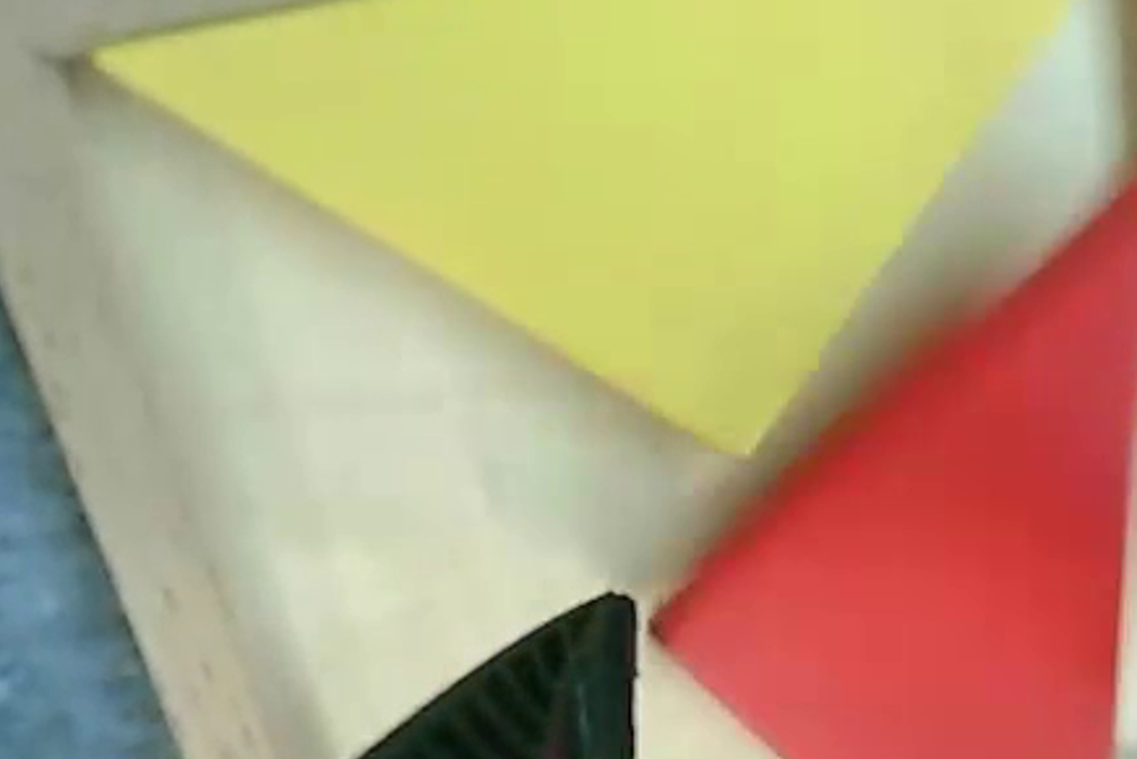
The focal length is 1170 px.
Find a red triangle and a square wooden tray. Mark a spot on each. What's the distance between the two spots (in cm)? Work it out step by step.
Red triangle: at (911, 614), depth ~ 11.9 cm
Square wooden tray: at (348, 483), depth ~ 11.8 cm
Difference across the image ~ 5.8 cm
Depth difference = 11.9 - 11.8 = 0.1 cm
Total distance = sqrt(difference across the image**2 + depth difference**2) = sqrt(5.8**2 + 0.1**2) = 5.8 cm
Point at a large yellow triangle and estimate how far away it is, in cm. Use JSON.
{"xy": [661, 144], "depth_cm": 10.4}
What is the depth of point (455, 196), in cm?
10.3
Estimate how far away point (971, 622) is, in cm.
12.0
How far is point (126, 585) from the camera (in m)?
0.11
